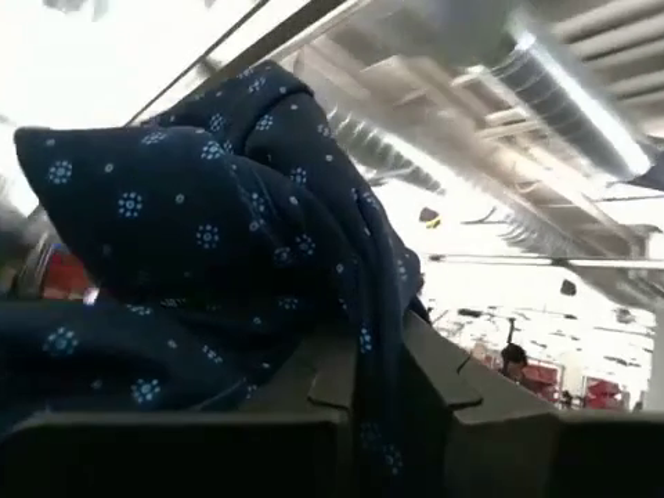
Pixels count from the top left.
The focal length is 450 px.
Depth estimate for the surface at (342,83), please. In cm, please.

290.5 cm

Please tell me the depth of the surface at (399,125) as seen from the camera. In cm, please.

307.5 cm

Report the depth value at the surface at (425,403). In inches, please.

2.6 in

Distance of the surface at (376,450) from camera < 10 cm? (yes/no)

yes

